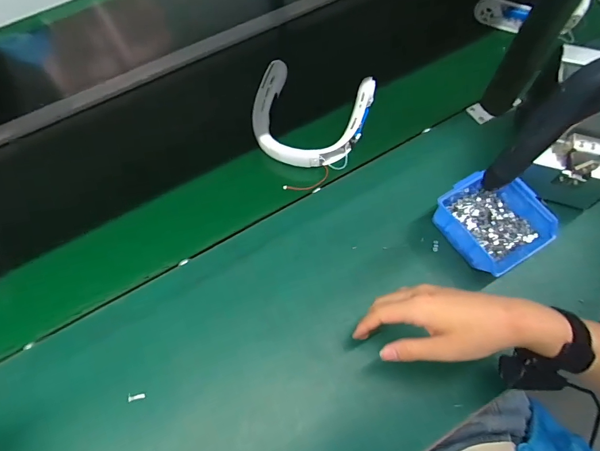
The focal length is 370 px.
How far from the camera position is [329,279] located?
591 mm

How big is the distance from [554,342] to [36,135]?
95.6 centimetres

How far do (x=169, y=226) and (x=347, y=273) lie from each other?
301 mm

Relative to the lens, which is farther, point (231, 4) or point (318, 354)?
point (231, 4)

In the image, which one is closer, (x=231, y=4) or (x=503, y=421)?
(x=503, y=421)

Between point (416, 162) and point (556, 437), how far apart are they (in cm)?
49.2

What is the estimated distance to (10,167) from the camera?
0.773 metres

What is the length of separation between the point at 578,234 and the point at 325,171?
414 mm

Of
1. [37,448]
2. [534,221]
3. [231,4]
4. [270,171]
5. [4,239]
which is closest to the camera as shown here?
[37,448]

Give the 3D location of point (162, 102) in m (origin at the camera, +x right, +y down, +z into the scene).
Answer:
(-0.320, -0.287, 0.865)

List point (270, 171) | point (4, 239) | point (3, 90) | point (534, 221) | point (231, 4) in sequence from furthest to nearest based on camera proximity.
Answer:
point (231, 4)
point (3, 90)
point (4, 239)
point (270, 171)
point (534, 221)

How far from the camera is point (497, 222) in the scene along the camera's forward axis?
59.8cm

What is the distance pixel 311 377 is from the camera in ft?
1.838

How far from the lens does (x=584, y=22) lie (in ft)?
2.620

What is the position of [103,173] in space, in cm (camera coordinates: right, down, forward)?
(-44.6, -11.8, 83.9)

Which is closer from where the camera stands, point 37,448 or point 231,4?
point 37,448

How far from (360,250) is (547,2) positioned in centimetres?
45.8

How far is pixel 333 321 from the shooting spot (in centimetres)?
57.6

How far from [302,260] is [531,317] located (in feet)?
1.067

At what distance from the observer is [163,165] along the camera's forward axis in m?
0.873

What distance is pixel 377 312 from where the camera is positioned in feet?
1.406

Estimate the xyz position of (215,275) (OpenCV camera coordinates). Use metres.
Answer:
(-0.138, 0.081, 0.603)

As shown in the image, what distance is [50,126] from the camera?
2.556ft
